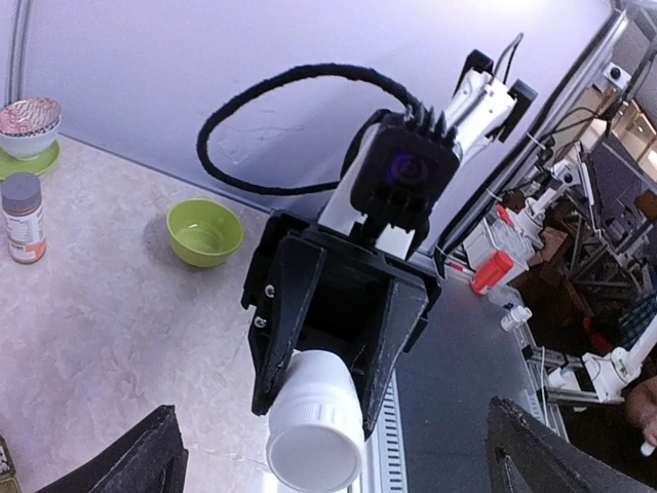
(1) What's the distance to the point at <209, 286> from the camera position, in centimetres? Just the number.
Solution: 48.0
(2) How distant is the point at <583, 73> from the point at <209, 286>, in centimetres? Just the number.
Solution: 74.6
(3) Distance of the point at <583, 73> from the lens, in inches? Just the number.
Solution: 20.1
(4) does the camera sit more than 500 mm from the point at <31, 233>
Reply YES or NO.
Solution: NO
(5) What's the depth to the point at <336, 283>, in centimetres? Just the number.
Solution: 17.8
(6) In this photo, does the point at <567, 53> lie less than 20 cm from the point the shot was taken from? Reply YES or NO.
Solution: NO
